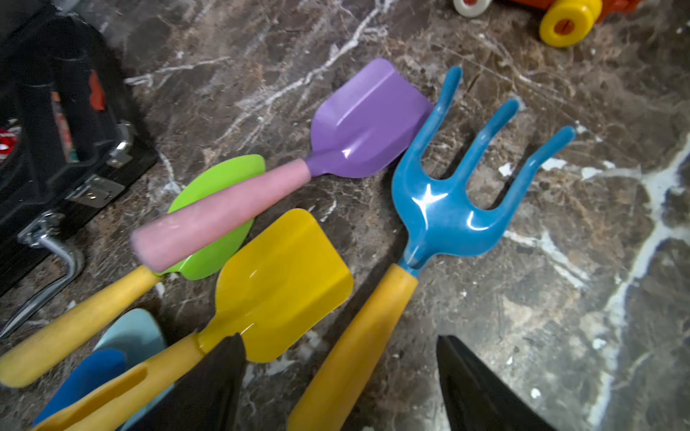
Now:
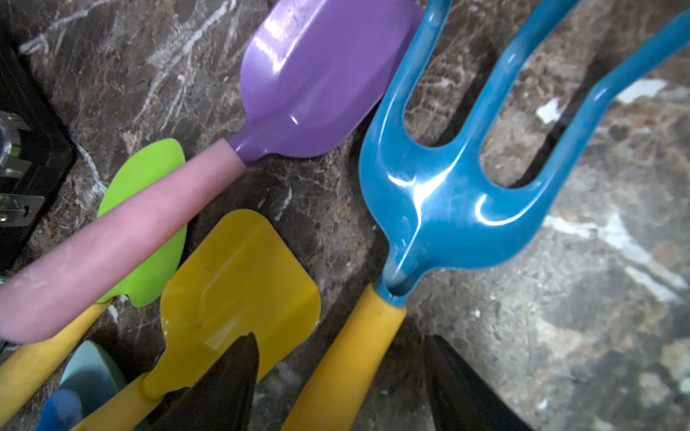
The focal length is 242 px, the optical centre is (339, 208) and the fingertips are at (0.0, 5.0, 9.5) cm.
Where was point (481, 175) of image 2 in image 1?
[467, 200]
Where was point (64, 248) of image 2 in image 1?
[193, 206]
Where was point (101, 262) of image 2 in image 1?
[215, 221]
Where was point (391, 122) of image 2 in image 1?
[413, 163]
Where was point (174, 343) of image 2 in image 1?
[226, 306]
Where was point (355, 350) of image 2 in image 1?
[382, 305]
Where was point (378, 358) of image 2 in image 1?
[399, 312]
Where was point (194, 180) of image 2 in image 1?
[281, 180]
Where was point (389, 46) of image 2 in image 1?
[411, 120]
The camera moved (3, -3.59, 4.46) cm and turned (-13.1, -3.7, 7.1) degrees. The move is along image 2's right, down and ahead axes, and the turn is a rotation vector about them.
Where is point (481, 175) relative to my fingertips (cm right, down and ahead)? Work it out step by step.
Same point in image 1: (467, 200)
Lens distortion: small
Corrected for the turn = (467, 200) rotated by (13.1, 3.7, -7.1) degrees = (488, 123)
Disparity in y = 123 - 175 = -52 px
Pixels from centre = 123 - 208 = -85 px
Depth = (focal length * move down - pixels from centre * move ahead) / disparity = (242 * (-3.59) - (-85) * 4.46) / (-52) = (-868.78 - (-379.1)) / (-52) = -489.68 / (-52) = 9.4 cm
Right of the camera = (x - centre x) * depth / focal length = (481 - 339) * 9.4 / 242 = 5.5 cm
Down from the camera = (y - centre y) * depth / focal length = (175 - 208) * 9.4 / 242 = -1.3 cm
Offset = (right, down, depth) - fingertips = (5.5, -1.3, 9.4) - (0.0, 5.0, 9.5) = (5.5, -6.3, -0.1) cm
Between the fingers? no
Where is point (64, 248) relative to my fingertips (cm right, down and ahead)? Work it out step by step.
Same point in image 1: (193, 206)
Lens distortion: small
Corrected for the turn = (193, 206) rotated by (13.1, 3.7, -7.1) degrees = (208, 168)
Disparity in x = 208 - 64 = 144 px
Pixels from centre = 208 - 339 = -131 px
Depth = (focal length * move right - pixels from centre * move ahead) / disparity = (242 * 3 - (-131) * 4.46) / 144 = (726 - (-584.26)) / 144 = 1310.26 / 144 = 9.1 cm
Right of the camera = (x - centre x) * depth / focal length = (64 - 339) * 9.1 / 242 = -10.3 cm
Down from the camera = (y - centre y) * depth / focal length = (248 - 208) * 9.1 / 242 = 1.5 cm
Offset = (right, down, depth) - fingertips = (-10.3, 1.5, 9.1) - (0.0, 5.0, 9.5) = (-10.3, -3.5, -0.4) cm
Between the fingers? no
